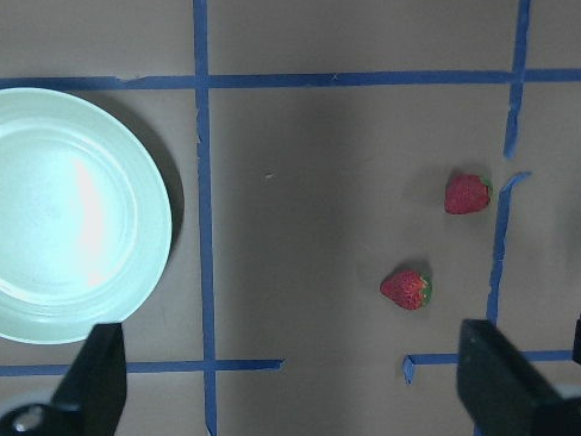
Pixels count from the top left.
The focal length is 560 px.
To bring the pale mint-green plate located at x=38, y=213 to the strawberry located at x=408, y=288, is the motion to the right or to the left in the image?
right
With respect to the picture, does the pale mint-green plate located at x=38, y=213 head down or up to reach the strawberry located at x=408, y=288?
down
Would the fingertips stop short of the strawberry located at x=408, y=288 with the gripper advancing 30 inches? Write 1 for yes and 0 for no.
0
